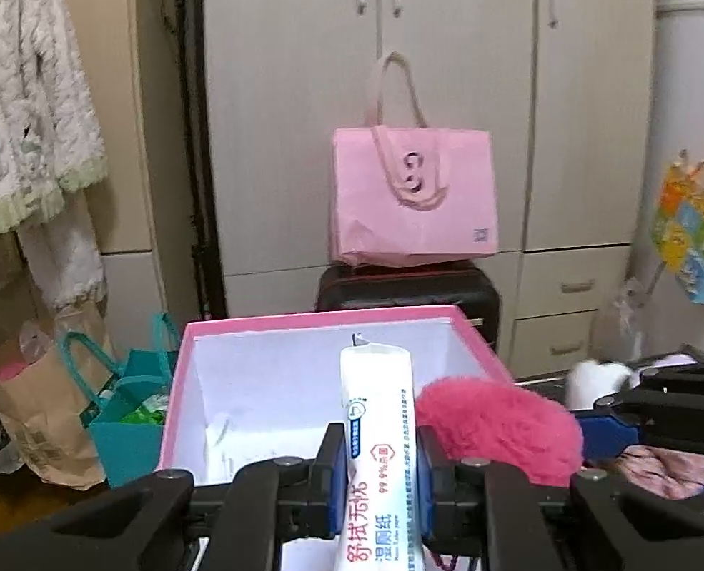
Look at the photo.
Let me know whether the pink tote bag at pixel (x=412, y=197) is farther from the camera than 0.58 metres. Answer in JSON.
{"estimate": true}

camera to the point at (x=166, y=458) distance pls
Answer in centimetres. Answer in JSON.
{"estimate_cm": 25.2}

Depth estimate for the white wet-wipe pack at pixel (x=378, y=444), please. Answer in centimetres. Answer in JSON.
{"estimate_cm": 13.3}

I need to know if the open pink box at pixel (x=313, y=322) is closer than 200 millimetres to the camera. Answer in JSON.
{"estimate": false}

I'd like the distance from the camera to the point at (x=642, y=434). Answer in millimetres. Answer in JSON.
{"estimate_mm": 164}

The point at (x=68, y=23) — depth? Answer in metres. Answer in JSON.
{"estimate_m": 0.864}

